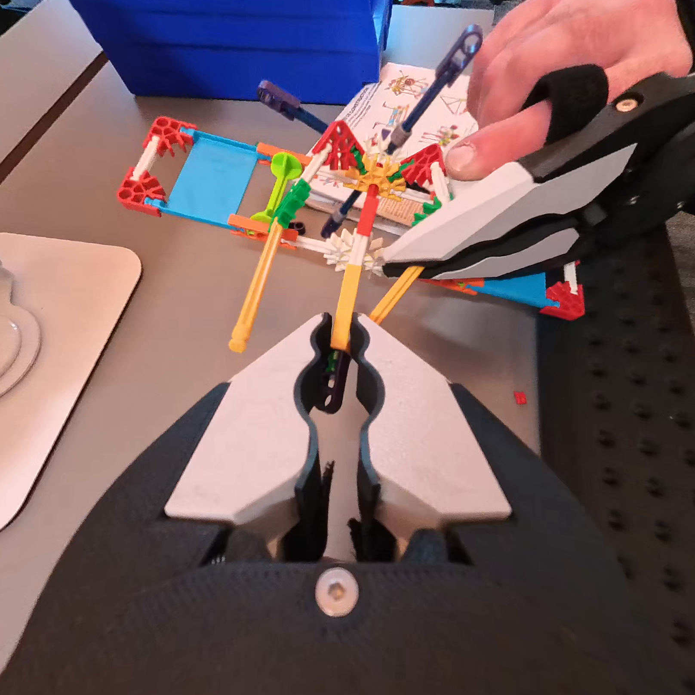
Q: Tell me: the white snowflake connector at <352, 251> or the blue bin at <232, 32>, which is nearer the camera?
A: the white snowflake connector
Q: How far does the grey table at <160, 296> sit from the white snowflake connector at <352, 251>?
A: approximately 19.9 cm
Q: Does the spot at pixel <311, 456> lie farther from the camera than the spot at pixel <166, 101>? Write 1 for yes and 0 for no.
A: 0
